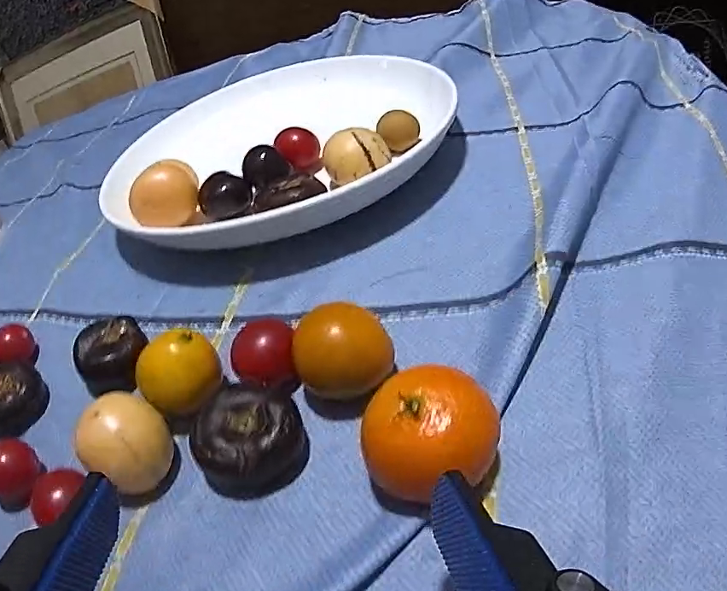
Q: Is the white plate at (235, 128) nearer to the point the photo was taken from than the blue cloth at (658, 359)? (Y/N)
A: N
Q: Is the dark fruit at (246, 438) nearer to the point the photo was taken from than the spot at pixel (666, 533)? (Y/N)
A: N
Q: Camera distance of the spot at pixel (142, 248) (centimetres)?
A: 33.0 cm
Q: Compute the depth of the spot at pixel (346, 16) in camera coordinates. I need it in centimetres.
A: 58.9 cm
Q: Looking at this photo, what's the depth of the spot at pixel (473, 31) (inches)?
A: 18.8 in
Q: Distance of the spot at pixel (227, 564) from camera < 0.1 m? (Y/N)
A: N
